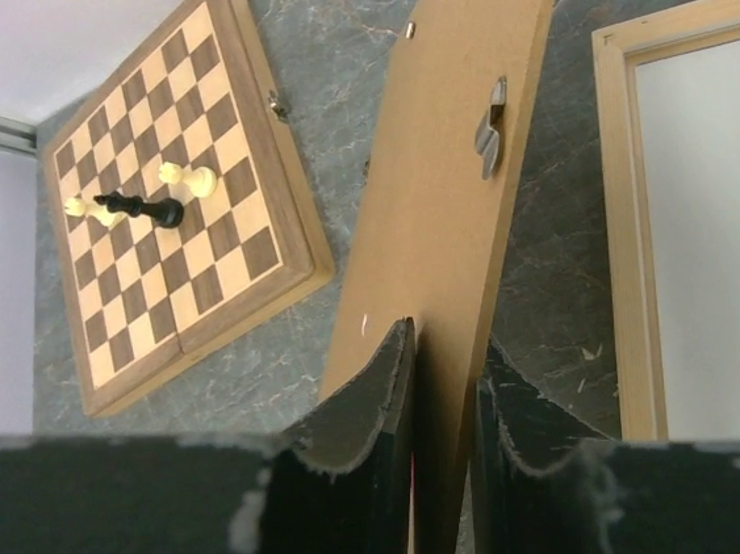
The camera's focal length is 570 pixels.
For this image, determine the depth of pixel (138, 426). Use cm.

53.6

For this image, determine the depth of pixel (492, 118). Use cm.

12.6

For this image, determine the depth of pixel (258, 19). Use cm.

49.2

